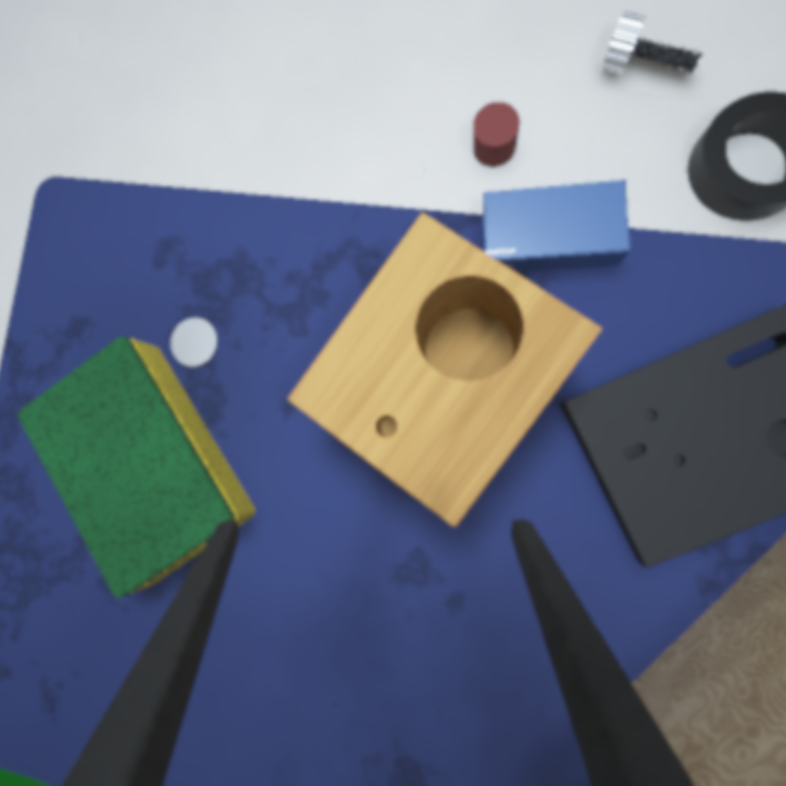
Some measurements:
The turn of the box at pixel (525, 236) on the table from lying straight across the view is 1 degree.
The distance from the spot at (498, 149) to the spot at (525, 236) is 4.6cm.
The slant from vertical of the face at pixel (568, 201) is 90 degrees.
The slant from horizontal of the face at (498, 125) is 0 degrees.
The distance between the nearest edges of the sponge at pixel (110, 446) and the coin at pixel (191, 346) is 0.5cm.
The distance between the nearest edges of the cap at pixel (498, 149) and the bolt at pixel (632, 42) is 4.7cm.
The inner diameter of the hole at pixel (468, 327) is 3.9cm.
